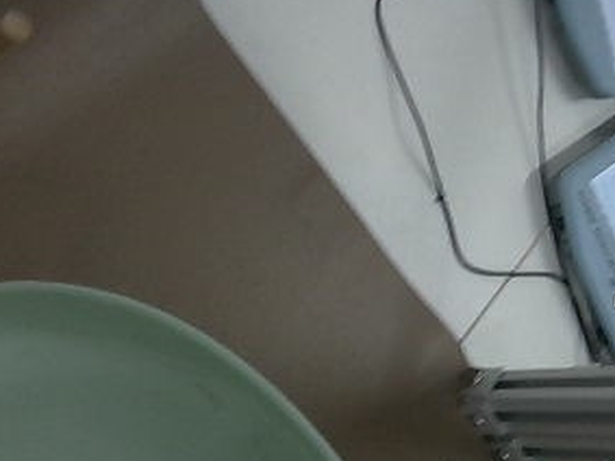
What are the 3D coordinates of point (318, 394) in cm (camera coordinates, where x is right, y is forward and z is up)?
(0.7, 63.2, -10.3)

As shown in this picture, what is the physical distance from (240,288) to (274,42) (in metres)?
0.190

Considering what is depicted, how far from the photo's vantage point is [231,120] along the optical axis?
2.094 feet

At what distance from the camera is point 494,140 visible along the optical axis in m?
0.830

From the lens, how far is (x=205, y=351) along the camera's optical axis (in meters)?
0.212

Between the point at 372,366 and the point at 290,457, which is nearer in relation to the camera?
the point at 290,457

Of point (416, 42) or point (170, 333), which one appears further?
point (416, 42)

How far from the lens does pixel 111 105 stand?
1.888 ft

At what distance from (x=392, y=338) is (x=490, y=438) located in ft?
0.317

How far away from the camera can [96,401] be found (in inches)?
8.64

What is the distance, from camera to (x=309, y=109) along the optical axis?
0.707 metres

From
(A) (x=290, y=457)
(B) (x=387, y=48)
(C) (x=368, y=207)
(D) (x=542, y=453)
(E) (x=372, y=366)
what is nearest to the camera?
(A) (x=290, y=457)

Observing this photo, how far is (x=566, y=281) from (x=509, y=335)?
0.095m

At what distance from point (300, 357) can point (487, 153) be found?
284 mm

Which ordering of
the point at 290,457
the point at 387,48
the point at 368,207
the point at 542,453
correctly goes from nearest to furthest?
the point at 290,457, the point at 542,453, the point at 368,207, the point at 387,48

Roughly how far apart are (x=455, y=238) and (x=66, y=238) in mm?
336

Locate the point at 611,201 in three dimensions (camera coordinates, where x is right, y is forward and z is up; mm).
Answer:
(267, 870, 26)

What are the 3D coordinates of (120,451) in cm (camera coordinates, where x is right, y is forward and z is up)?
(-4.0, 21.8, -4.7)

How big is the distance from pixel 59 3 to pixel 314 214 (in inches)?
8.05

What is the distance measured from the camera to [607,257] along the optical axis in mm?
857

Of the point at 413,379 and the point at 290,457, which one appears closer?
the point at 290,457

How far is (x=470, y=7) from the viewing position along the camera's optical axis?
84.7cm

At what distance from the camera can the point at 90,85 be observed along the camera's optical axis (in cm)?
56.8
